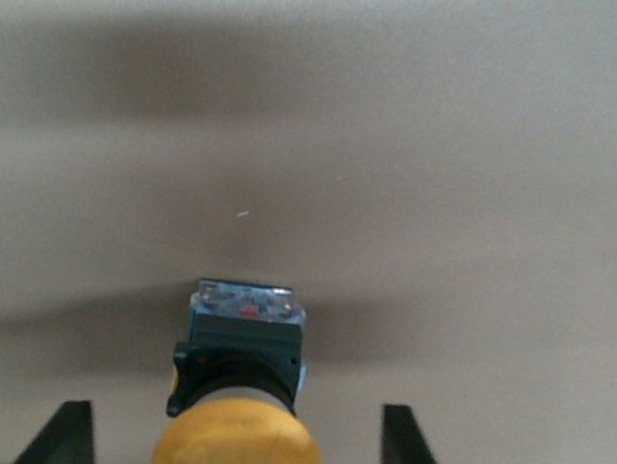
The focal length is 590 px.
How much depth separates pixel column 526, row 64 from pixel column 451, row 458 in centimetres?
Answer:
roughly 5.0 cm
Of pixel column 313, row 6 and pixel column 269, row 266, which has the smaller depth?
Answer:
pixel column 313, row 6
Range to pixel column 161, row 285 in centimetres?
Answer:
roughly 19.6 cm
